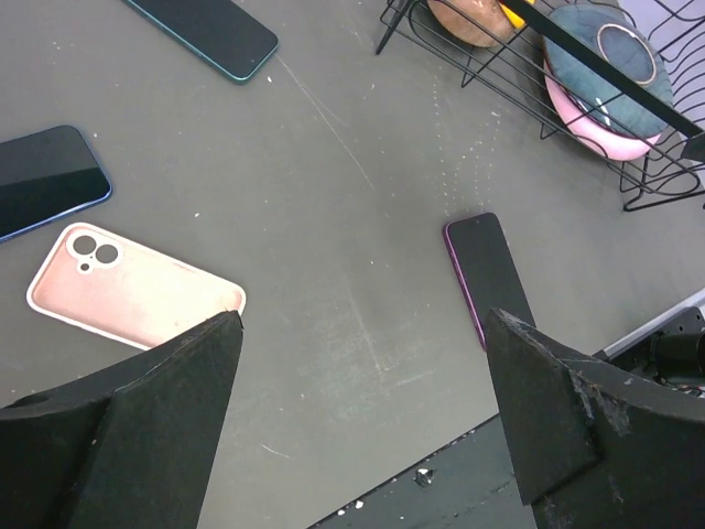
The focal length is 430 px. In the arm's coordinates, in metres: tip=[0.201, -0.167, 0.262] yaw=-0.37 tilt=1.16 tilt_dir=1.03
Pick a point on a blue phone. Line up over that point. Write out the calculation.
Blue phone: at (52, 176)
Spot straight below the gripper: (263, 356)
Gap right in the picture ≈ -0.177 m
Gap up in the picture ≈ 0.137 m
Picture right, in the arm's axes = (cos(yaw), sin(yaw)) = (cos(-0.37), sin(-0.37)) = (0.932, -0.362)
Picture up, in the arm's axes = (-sin(yaw), cos(yaw)) = (0.362, 0.932)
Move = gap right · picture right + gap up · picture up = -0.177 · (0.932, -0.362) + 0.137 · (0.362, 0.932) = (-0.115, 0.192) m
New position = tip + move = (0.201, -0.167) + (-0.115, 0.192) = (0.086, 0.025) m
Distance to move = √((-0.115)² + 0.192²) = 0.224 m
Lined up already (within 0.02 m)? 0.224 ≥ 0.02, so no
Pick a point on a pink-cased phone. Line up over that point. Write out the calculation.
Pink-cased phone: at (101, 281)
Spot straight below the gripper: (263, 356)
Gap right in the picture ≈ -0.133 m
Gap up in the picture ≈ 0.057 m
Picture right, in the arm's axes = (cos(yaw), sin(yaw)) = (cos(-0.37), sin(-0.37)) = (0.932, -0.362)
Picture up, in the arm's axes = (-sin(yaw), cos(yaw)) = (0.362, 0.932)
Move = gap right · picture right + gap up · picture up = -0.133 · (0.932, -0.362) + 0.057 · (0.362, 0.932) = (-0.103, 0.101) m
New position = tip + move = (0.201, -0.167) + (-0.103, 0.101) = (0.098, -0.066) m
Distance to move = √((-0.103)² + 0.101²) = 0.144 m
Lined up already (within 0.02 m)? 0.144 ≥ 0.02, so no
